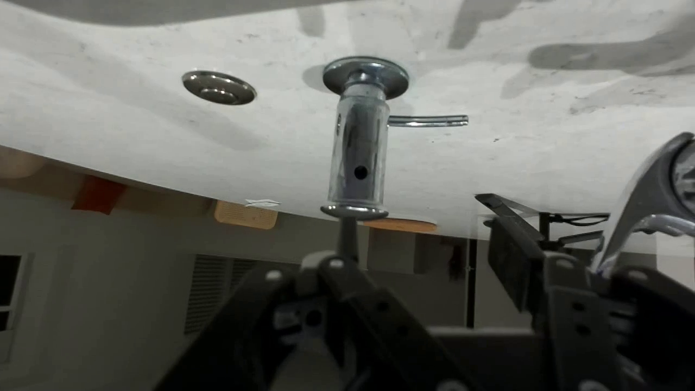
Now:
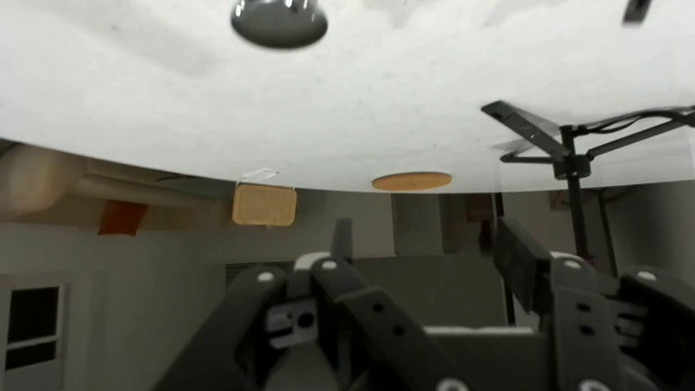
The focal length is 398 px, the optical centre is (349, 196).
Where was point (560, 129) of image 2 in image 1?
[539, 214]
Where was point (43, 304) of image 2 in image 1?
[2, 272]
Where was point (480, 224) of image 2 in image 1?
[453, 248]
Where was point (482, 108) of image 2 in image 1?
[476, 196]
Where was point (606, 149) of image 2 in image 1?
[575, 239]
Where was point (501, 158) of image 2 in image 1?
[484, 222]
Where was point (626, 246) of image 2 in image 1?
hidden
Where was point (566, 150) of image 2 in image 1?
[541, 236]
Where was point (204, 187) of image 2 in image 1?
hidden
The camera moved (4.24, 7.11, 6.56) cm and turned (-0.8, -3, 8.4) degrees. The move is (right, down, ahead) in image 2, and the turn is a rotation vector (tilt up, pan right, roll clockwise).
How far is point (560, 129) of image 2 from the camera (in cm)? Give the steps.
In image 1: (539, 214)
Lens distortion: small
Corrected for the turn = (539, 214) rotated by (0.8, 3, -8.4) degrees = (565, 179)
Disparity in y = 179 - 129 = 50 px
Pixels from centre = 179 - 196 = -17 px
Depth = (focal length · move down - pixels from centre · move ahead) / disparity = (398 · 7.11 - (-17) · 6.56) / 50 = (2829.78 - (-111.52)) / 50 = 2941.3 / 50 = 58.8 cm
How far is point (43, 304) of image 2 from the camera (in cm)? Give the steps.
In image 1: (2, 272)
Lens distortion: small
Corrected for the turn = (2, 272) rotated by (0.8, 3, -8.4) degrees = (52, 309)
Disparity in x = 52 - 43 = 9 px, too small to triangulate
Depth ≈ 421.9 cm
